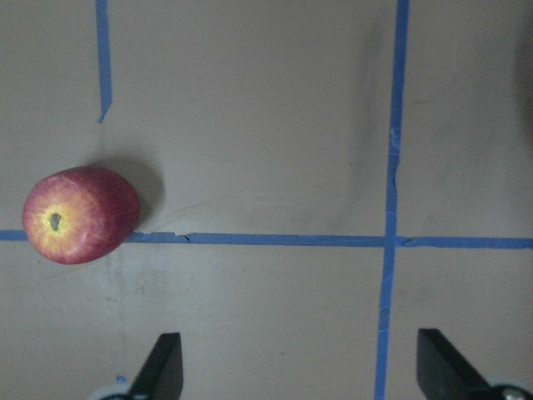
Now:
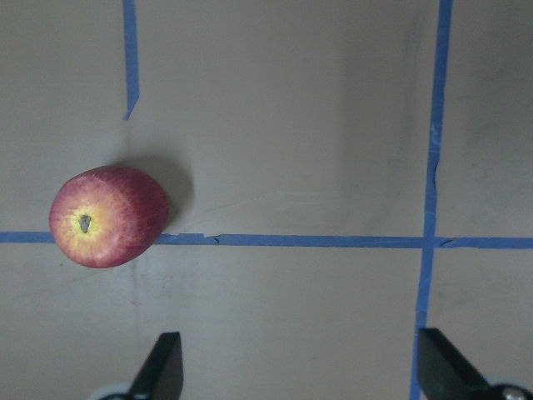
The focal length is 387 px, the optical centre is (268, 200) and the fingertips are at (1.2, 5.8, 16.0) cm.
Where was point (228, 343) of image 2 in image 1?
[200, 339]
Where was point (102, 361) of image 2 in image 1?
[80, 356]
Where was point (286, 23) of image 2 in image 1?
[251, 31]
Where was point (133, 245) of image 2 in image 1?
[100, 242]
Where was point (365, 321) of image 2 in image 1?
[331, 317]
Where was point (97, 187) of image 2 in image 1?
[66, 186]
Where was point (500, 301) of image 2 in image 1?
[459, 298]
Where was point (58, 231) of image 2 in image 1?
[30, 228]
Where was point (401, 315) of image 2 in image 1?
[365, 312]
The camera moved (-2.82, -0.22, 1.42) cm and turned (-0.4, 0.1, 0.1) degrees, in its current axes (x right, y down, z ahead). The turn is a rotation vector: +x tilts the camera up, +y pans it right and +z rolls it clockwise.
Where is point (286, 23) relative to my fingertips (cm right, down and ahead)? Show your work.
Same point in image 1: (251, 31)
Lens distortion: small
Corrected for the turn = (251, 31) rotated by (0.4, -0.1, -0.1) degrees = (250, 28)
Shift in x = 250 - 286 = -36 px
Pixels from centre = 250 - 268 = -18 px
Depth = (focal length * move right - pixels from centre * move ahead) / shift = (387 * (-2.82) - (-18) * 1.42) / (-36) = (-1091.34 - (-25.56)) / (-36) = -1065.78 / (-36) = 29.6 cm
Right of the camera = (x - centre x) * depth / focal length = (286 - 268) * 29.6 / 387 = 1.4 cm
Down from the camera = (y - centre y) * depth / focal length = (23 - 200) * 29.6 / 387 = -13.5 cm
Offset = (right, down, depth) - fingertips = (1.4, -13.5, 29.6) - (1.2, 5.8, 16.0) = (0.2, -19.3, 13.6) cm
Between the fingers? no
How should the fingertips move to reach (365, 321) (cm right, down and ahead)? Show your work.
Same point in image 1: (331, 317)
Lens distortion: small
Corrected for the turn = (331, 317) rotated by (0.4, -0.1, -0.1) degrees = (330, 314)
Shift in x = 330 - 365 = -35 px
Pixels from centre = 330 - 268 = 62 px
Depth = (focal length * move right - pixels from centre * move ahead) / shift = (387 * (-2.82) - 62 * 1.42) / (-35) = (-1091.34 - 88.04) / (-35) = -1179.38 / (-35) = 33.7 cm
Right of the camera = (x - centre x) * depth / focal length = (365 - 268) * 33.7 / 387 = 8.4 cm
Down from the camera = (y - centre y) * depth / focal length = (321 - 200) * 33.7 / 387 = 10.5 cm
Offset = (right, down, depth) - fingertips = (8.4, 10.5, 33.7) - (1.2, 5.8, 16.0) = (7.2, 4.7, 17.7) cm
Between the fingers? no
